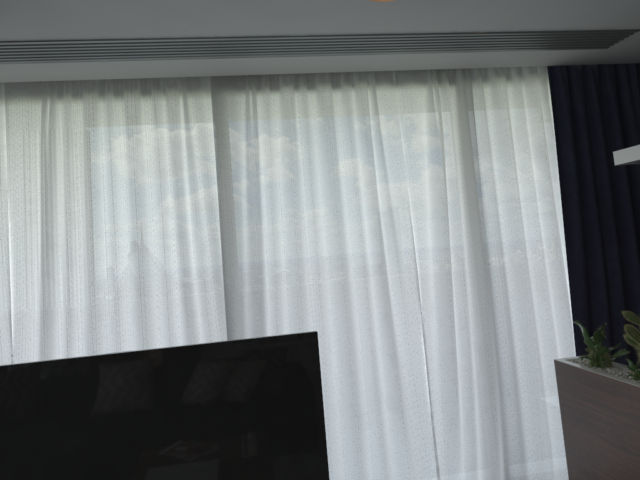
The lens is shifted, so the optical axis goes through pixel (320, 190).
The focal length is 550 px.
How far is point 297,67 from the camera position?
3.05 m

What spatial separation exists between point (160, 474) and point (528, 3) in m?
2.32

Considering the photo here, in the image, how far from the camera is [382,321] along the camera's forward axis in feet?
10.3

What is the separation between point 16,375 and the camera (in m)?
1.61

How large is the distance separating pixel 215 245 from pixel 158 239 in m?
0.32

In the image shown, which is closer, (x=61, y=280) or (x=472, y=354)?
(x=61, y=280)

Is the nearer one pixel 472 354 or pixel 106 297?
pixel 106 297

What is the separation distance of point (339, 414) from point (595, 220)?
1909mm

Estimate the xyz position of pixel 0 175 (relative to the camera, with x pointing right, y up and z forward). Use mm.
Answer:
(-1696, 82, 2935)

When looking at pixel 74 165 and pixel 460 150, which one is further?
pixel 460 150

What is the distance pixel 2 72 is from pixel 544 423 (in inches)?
137

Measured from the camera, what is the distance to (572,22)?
2721 millimetres

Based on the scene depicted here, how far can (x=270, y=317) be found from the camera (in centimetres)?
308

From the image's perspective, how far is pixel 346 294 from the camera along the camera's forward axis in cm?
309

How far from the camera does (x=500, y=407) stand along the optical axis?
10.5ft

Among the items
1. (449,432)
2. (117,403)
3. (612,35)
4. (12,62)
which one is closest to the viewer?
(117,403)

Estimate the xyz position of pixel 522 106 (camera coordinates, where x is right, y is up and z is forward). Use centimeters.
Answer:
(125, 52, 342)

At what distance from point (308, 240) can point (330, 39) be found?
1134 millimetres

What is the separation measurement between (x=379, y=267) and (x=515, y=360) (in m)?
1.01

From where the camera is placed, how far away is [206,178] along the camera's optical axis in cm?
310

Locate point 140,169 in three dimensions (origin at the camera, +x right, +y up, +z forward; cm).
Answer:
(-99, 12, 304)

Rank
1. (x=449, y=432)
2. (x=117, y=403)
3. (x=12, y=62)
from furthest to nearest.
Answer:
(x=449, y=432)
(x=12, y=62)
(x=117, y=403)

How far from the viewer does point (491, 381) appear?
3.17 meters
